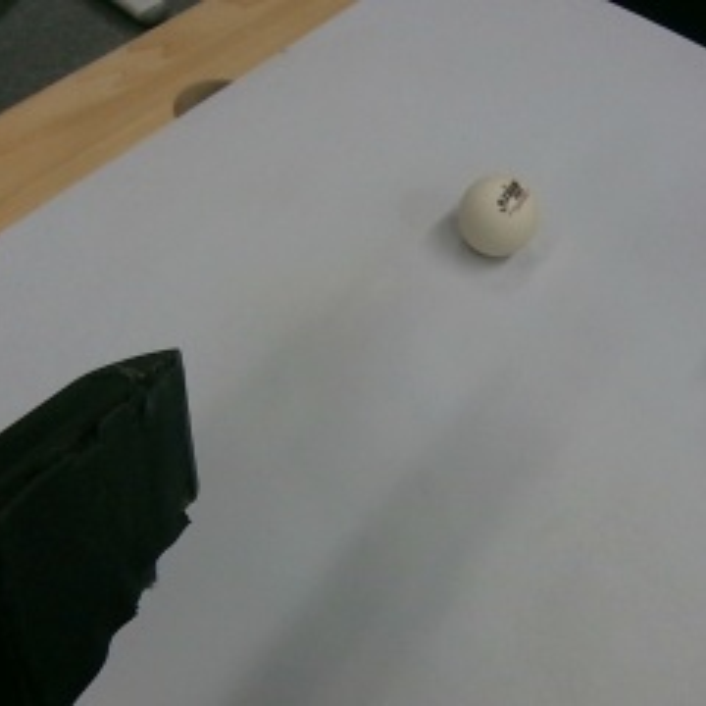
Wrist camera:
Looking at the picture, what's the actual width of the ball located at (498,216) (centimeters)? approximately 3.8 centimeters
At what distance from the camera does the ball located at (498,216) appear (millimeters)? approximately 301 millimeters
